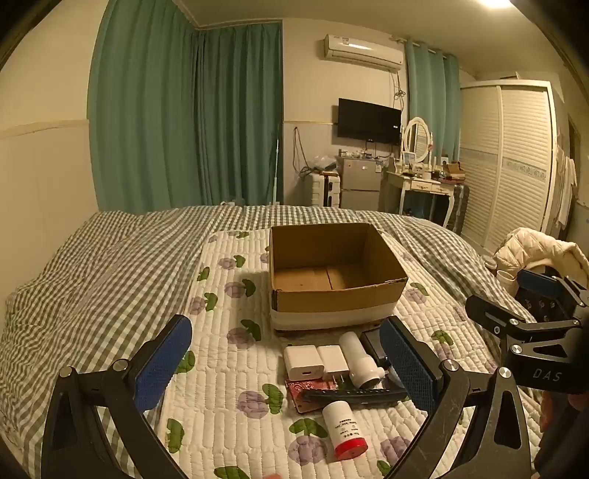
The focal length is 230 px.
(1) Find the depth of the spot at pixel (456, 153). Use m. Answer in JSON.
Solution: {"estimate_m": 2.06}
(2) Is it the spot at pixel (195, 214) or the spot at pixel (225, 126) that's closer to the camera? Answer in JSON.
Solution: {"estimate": "spot at pixel (195, 214)"}
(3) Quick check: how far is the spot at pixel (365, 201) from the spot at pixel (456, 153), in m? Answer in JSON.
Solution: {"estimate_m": 1.58}
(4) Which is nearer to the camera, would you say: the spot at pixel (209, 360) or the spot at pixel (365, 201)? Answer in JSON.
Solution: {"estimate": "spot at pixel (209, 360)"}
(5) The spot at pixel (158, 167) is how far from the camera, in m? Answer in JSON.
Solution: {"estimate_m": 1.35}
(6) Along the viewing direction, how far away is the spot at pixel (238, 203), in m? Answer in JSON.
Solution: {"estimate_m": 2.27}
